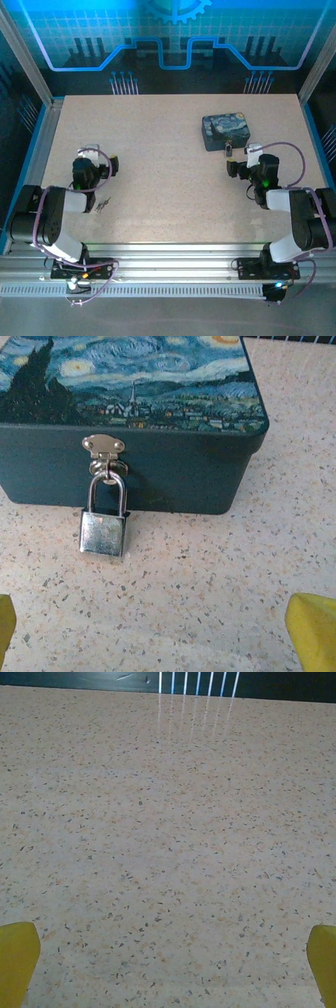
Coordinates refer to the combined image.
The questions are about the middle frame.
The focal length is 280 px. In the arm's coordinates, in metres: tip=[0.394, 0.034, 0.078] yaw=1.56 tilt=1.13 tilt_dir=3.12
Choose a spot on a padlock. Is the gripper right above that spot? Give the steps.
Padlock: at (104, 533)
Spot straight below the gripper: (147, 649)
Gap right in the picture: about -0.027 m
Gap up in the picture: about 0.060 m
Picture right, in the arm's axes = (cos(yaw), sin(yaw)) = (cos(1.56), sin(1.56)) = (0.011, 1.000)
Picture up, in the arm's axes = (-sin(yaw), cos(yaw)) = (-1.000, 0.011)
Move = gap right * picture right + gap up * picture up = -0.027 * (0.011, 1.000) + 0.060 * (-1.000, 0.011) = (-0.060, -0.026) m
New position = tip + move = (0.394, 0.034) + (-0.060, -0.026) = (0.334, 0.008) m
Length of the move = sqrt((-0.060)^2 + (-0.026)^2) = 0.065 m
Lined up (within 0.02 m)? 0.065 >= 0.02, so no
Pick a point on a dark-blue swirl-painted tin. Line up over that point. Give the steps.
Dark-blue swirl-painted tin: at (151, 472)
Spot straight below the gripper: (147, 649)
Gap right in the picture: about 0.002 m
Gap up in the picture: about 0.088 m
Picture right, in the arm's axes = (cos(yaw), sin(yaw)) = (cos(1.56), sin(1.56)) = (0.011, 1.000)
Picture up, in the arm's axes = (-sin(yaw), cos(yaw)) = (-1.000, 0.011)
Move = gap right * picture right + gap up * picture up = 0.002 * (0.011, 1.000) + 0.088 * (-1.000, 0.011) = (-0.088, 0.003) m
New position = tip + move = (0.394, 0.034) + (-0.088, 0.003) = (0.306, 0.037) m
Length of the move = sqrt((-0.088)^2 + 0.003^2) = 0.088 m
Already lined up (within 0.02 m)? 0.088 >= 0.02, so no
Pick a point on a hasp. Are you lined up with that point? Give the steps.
Hasp: at (104, 448)
Spot straight below the gripper: (147, 649)
Gap right in the picture: about -0.024 m
Gap up in the picture: about 0.086 m
Picture right, in the arm's axes = (cos(yaw), sin(yaw)) = (cos(1.56), sin(1.56)) = (0.011, 1.000)
Picture up, in the arm's axes = (-sin(yaw), cos(yaw)) = (-1.000, 0.011)
Move = gap right * picture right + gap up * picture up = -0.024 * (0.011, 1.000) + 0.086 * (-1.000, 0.011) = (-0.086, -0.023) m
New position = tip + move = (0.394, 0.034) + (-0.086, -0.023) = (0.308, 0.011) m
Length of the move = sqrt((-0.086)^2 + (-0.023)^2) = 0.089 m
Lined up (within 0.02 m)? 0.089 >= 0.02, so no
